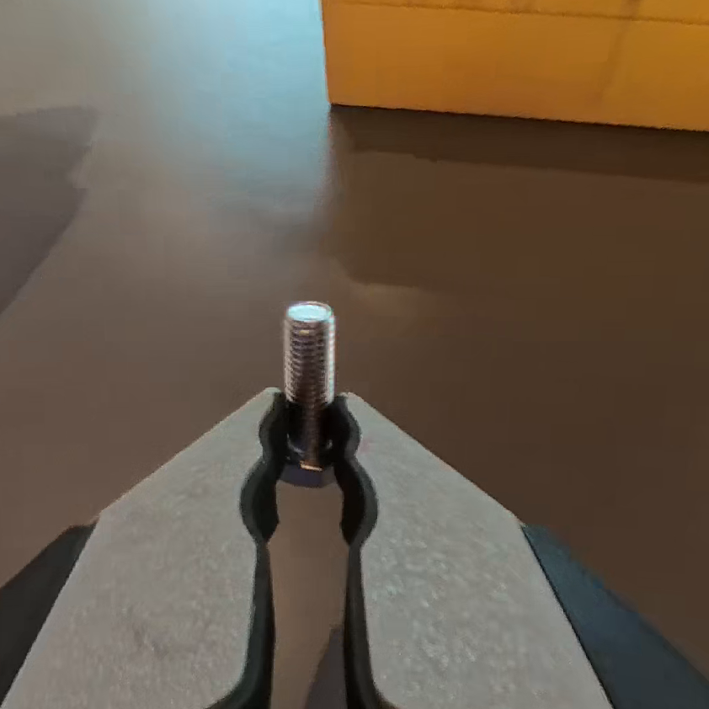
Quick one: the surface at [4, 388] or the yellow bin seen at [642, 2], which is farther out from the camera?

the yellow bin seen at [642, 2]

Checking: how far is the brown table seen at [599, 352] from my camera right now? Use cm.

26.4 centimeters

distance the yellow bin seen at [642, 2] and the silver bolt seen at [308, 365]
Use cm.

27.5 centimeters

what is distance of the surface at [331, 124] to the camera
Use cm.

37.0 centimeters

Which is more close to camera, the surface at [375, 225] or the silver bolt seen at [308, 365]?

the silver bolt seen at [308, 365]

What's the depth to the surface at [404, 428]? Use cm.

23.6 centimeters

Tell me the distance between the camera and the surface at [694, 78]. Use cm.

34.6 centimeters

